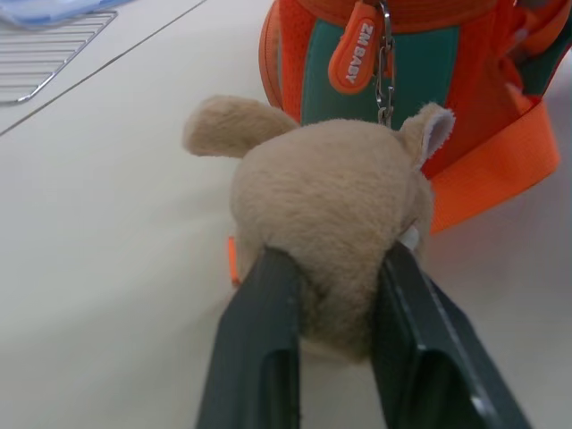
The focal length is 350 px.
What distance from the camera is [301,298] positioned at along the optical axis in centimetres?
7.3

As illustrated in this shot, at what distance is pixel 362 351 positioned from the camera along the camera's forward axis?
7.9 cm

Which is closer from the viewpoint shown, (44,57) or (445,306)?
(445,306)

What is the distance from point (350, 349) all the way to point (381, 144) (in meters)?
0.049

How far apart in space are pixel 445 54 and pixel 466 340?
10.3 cm

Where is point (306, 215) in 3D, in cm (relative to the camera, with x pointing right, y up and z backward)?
(0.4, 0.0, -7.4)

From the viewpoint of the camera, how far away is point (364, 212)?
0.243ft

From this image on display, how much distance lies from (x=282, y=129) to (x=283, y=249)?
0.053 metres

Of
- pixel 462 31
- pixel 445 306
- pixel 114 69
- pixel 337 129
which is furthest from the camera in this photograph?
pixel 114 69

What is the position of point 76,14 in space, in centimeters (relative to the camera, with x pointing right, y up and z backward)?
(-25.4, 24.5, -42.1)

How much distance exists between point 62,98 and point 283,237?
308 mm

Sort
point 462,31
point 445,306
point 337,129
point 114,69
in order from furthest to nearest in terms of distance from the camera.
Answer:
1. point 114,69
2. point 462,31
3. point 337,129
4. point 445,306

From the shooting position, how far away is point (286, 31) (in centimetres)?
13.5

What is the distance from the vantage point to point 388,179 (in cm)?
8.0

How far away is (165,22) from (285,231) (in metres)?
0.440

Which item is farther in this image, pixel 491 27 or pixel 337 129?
pixel 491 27

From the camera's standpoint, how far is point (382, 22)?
4.35 inches

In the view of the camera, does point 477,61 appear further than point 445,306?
Yes

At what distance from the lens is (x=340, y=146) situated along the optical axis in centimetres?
8.3

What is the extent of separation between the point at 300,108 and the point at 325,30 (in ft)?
0.102

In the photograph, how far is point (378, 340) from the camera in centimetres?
7.1

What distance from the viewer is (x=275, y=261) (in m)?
0.070

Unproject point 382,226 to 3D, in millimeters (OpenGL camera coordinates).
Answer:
(20, -2, -75)
